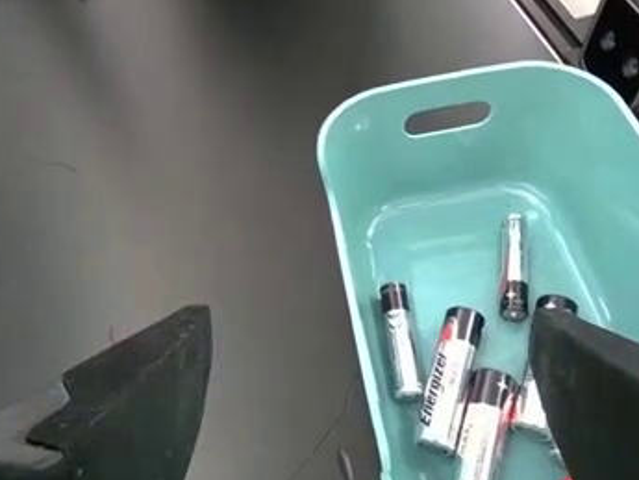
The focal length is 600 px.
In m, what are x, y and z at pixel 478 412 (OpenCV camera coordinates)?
(0.053, 0.057, 0.198)

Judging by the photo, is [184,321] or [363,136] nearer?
[184,321]

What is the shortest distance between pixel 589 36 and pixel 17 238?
0.283m

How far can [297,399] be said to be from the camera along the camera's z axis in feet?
0.726

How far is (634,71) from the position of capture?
0.254m

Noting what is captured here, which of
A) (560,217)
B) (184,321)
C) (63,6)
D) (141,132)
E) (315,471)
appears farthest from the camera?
(63,6)

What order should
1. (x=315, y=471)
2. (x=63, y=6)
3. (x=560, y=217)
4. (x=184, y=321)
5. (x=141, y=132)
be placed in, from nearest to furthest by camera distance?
(x=184, y=321), (x=315, y=471), (x=560, y=217), (x=141, y=132), (x=63, y=6)

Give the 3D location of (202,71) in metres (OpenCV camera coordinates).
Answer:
(-0.065, -0.095, 0.335)

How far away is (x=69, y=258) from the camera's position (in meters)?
0.269

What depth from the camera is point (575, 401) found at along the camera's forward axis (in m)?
0.091

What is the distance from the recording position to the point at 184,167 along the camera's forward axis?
29.4cm

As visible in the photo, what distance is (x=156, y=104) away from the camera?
1.057 ft

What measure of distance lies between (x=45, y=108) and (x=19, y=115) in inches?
0.58

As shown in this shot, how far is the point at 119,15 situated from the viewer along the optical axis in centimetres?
37.5

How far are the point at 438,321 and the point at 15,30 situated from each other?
325mm

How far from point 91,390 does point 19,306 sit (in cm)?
21.1

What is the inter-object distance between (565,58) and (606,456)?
0.901 feet

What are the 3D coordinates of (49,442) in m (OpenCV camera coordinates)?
(-0.027, 0.020, 0.060)

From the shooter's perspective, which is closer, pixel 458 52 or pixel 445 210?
pixel 445 210

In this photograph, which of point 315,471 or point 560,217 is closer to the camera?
point 315,471

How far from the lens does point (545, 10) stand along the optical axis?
1.118ft

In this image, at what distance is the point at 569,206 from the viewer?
9.23 inches

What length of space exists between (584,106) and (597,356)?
155 mm
